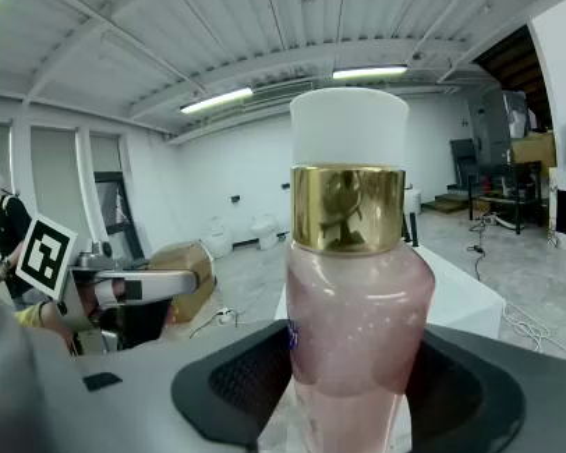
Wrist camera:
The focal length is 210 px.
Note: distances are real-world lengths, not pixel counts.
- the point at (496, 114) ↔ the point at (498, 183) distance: 108 cm
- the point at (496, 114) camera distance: 181 cm
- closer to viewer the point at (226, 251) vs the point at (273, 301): The point at (273, 301)
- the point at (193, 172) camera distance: 458 cm
